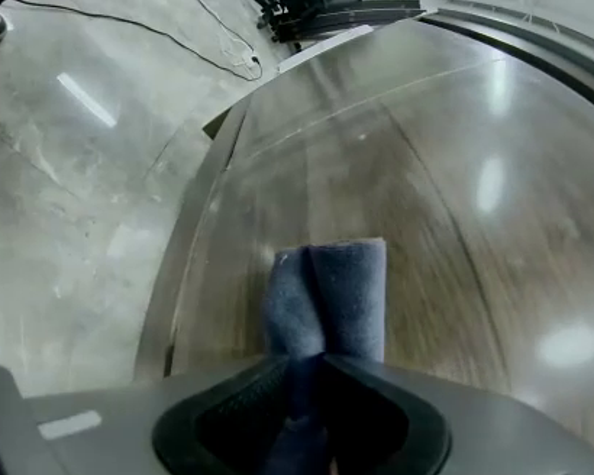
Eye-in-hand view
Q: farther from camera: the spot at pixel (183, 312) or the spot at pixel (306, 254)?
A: spot at pixel (183, 312)
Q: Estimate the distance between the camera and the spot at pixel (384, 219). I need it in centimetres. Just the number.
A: 14.6
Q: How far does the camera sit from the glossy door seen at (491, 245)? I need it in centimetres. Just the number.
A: 9.8
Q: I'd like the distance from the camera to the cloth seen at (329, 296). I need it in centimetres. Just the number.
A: 12.0
